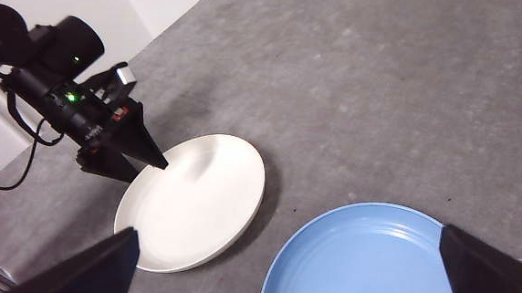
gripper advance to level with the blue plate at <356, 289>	20 cm.
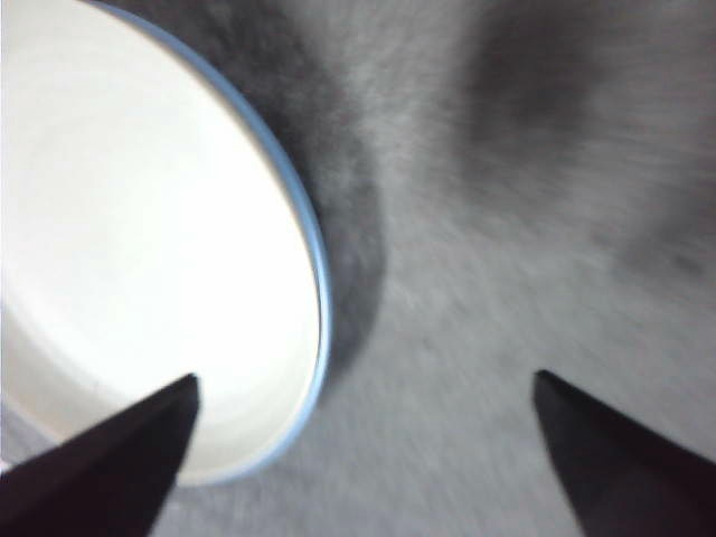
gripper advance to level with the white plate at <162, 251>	10 cm.
